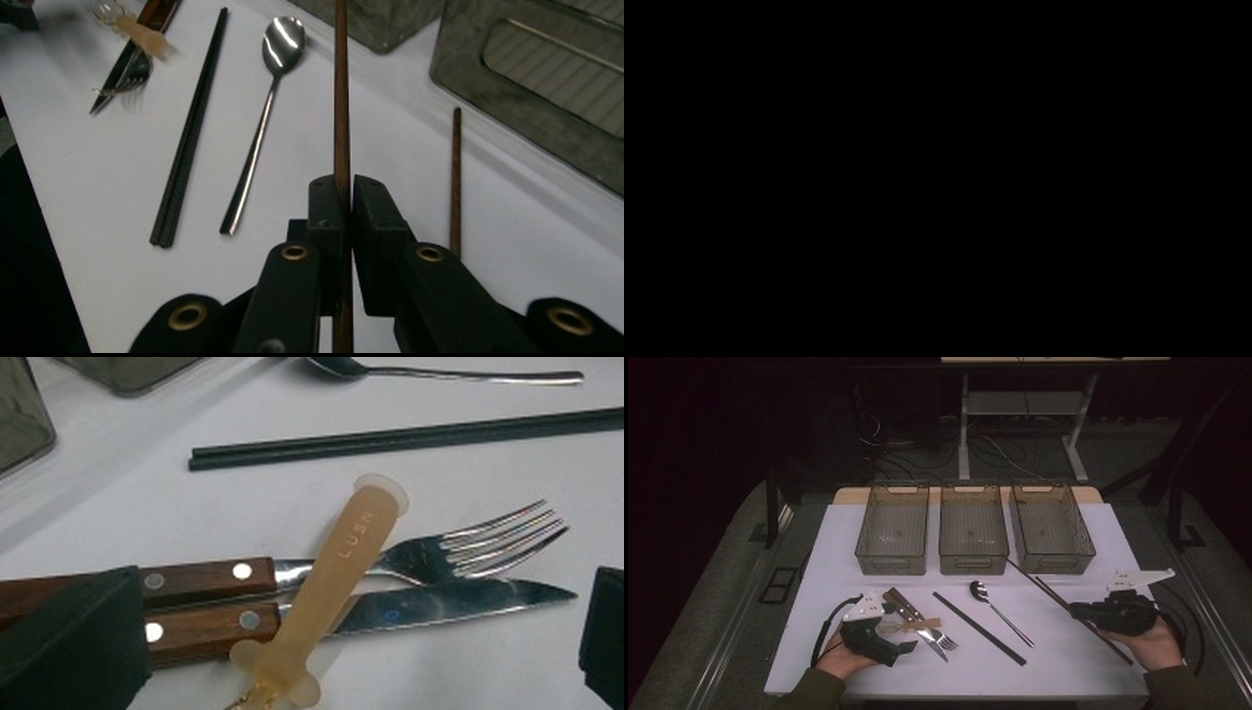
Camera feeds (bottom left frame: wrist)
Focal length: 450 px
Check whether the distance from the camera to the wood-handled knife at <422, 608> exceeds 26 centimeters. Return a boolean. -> false
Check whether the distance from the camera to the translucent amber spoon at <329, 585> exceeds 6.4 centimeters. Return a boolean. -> true
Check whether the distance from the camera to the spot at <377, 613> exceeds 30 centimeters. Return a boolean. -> false
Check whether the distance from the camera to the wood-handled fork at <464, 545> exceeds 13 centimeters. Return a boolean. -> true
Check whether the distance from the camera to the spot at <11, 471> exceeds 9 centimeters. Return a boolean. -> true
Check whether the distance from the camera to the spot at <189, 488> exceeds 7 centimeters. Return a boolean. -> true
